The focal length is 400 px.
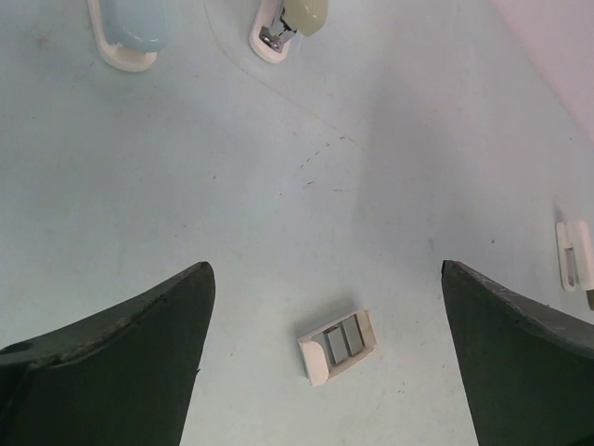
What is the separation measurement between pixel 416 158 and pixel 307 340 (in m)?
0.222

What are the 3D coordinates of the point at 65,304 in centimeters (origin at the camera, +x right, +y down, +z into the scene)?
(-10.9, 3.9, 19.8)

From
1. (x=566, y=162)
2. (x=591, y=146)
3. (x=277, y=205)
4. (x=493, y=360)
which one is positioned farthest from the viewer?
(x=591, y=146)

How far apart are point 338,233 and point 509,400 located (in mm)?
222

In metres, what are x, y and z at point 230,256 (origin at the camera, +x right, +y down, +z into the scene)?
(-0.041, 0.021, 0.253)

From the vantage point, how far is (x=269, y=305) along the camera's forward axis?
10.31 inches

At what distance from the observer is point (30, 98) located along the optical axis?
0.676 ft

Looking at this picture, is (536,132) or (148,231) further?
(536,132)

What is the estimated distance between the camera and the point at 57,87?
214 millimetres

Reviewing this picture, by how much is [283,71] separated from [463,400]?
335 mm

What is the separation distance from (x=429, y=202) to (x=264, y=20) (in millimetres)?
222

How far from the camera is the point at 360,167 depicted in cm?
33.9

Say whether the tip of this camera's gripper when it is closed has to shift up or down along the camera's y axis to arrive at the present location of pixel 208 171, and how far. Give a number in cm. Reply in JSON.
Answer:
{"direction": "up", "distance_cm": 5.0}

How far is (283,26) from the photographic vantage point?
0.278 m

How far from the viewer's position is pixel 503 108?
0.541 metres

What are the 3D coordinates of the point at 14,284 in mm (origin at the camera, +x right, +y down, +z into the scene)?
(-126, 28, 188)

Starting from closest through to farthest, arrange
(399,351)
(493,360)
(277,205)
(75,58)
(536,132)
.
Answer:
(493,360) → (75,58) → (277,205) → (399,351) → (536,132)

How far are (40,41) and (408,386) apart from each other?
338mm

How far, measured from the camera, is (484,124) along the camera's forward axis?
0.494 meters

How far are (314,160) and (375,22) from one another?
0.187 m

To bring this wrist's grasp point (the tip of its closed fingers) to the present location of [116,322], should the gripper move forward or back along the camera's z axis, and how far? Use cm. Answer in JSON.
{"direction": "back", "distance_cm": 5.6}

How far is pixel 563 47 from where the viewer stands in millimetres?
610

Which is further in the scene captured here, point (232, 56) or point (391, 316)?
point (391, 316)

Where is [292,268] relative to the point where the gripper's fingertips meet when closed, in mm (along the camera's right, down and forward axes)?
(-14, 14, 129)

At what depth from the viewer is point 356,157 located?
33.9 cm

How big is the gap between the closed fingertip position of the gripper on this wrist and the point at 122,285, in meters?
0.121

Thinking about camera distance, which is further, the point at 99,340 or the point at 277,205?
the point at 277,205
